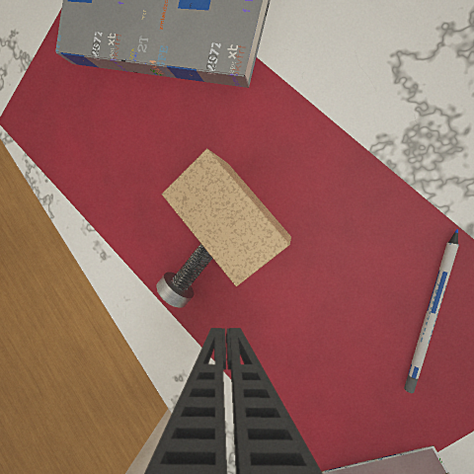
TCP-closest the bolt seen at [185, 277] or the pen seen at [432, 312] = the bolt
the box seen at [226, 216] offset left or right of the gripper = right by 5mm
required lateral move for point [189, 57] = left
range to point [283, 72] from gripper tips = 247mm
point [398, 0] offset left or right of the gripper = right by 147mm
